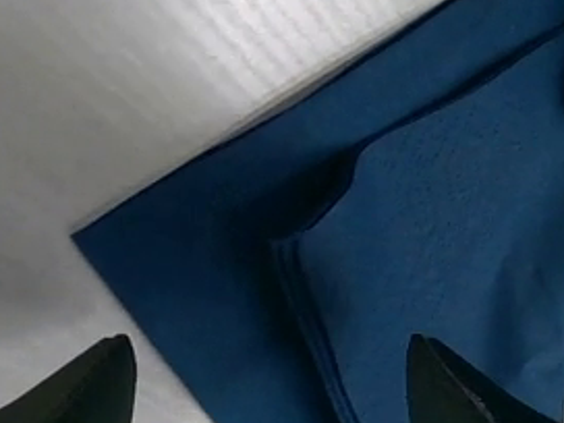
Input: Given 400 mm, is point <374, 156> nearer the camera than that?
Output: yes
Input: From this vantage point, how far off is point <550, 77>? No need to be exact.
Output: around 166 mm
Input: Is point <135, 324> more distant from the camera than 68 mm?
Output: yes
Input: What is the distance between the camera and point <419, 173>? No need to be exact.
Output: around 167 mm
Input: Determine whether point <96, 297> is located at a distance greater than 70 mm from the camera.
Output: yes
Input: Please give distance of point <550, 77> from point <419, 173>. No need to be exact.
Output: around 33 mm
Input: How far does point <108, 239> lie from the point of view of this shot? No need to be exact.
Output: around 147 mm
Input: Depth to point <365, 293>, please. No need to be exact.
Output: around 180 mm
